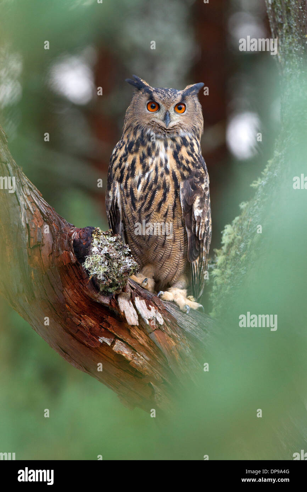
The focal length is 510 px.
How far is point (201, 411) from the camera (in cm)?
56.8
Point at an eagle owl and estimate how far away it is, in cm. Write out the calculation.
Position in the image: (162, 191)
Opposite edges: (152, 87), (184, 311)
Apparent span = √((184 - 152)² + (311 - 87)²) = 226 px
Physical span ≈ 56.0 cm
Depth = focal length × physical span / apparent span = 510 × 56.0 / 226 = 126.4 cm
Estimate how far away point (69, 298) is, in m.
0.831
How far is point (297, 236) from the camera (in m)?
0.563
